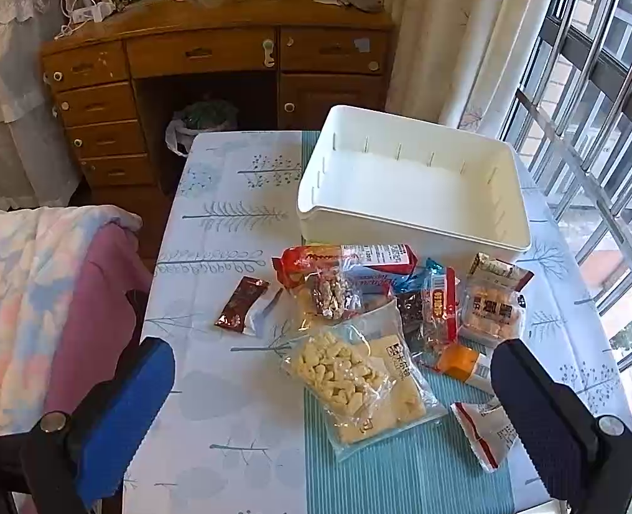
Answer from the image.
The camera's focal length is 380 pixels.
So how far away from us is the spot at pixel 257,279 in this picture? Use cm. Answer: 51cm.
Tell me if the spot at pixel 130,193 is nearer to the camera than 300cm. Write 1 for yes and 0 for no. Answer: 1
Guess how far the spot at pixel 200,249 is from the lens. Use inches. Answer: 21in.
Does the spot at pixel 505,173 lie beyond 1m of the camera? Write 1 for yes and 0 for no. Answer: 0
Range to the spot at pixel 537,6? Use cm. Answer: 45cm.
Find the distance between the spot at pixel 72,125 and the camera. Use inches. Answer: 46in.
